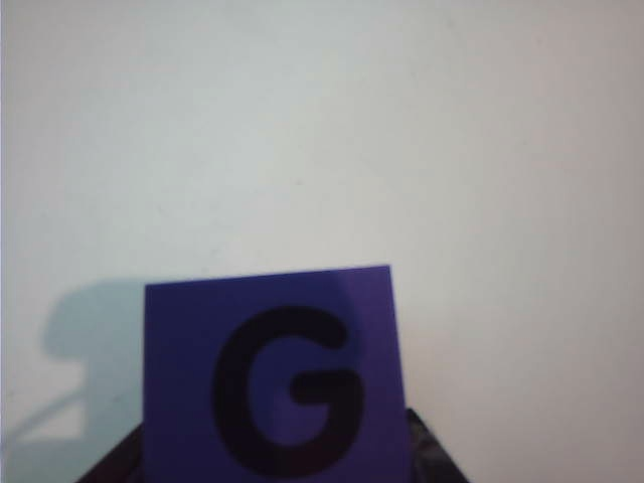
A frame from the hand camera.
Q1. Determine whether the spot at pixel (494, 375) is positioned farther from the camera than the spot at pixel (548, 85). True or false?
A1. False

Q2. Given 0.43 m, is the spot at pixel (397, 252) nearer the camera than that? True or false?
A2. True

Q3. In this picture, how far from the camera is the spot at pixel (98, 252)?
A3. 0.161 m

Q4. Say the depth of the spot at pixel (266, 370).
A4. 0.085 m

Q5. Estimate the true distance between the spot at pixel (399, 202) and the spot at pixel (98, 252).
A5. 0.112 m

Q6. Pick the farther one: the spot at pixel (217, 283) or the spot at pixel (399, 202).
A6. The spot at pixel (399, 202)

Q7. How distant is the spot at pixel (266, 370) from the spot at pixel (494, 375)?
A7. 0.113 m

